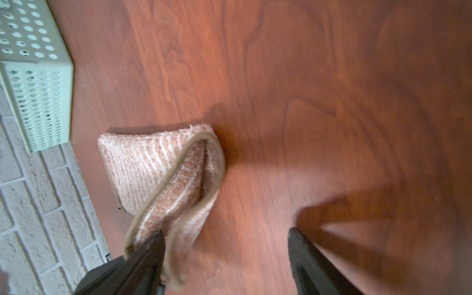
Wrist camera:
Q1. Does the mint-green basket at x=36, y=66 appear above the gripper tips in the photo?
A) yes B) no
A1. A

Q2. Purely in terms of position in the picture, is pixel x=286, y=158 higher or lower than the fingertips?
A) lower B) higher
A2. B

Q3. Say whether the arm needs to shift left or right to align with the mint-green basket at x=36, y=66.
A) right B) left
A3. B

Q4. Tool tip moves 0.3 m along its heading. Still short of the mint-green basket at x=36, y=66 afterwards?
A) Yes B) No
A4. B

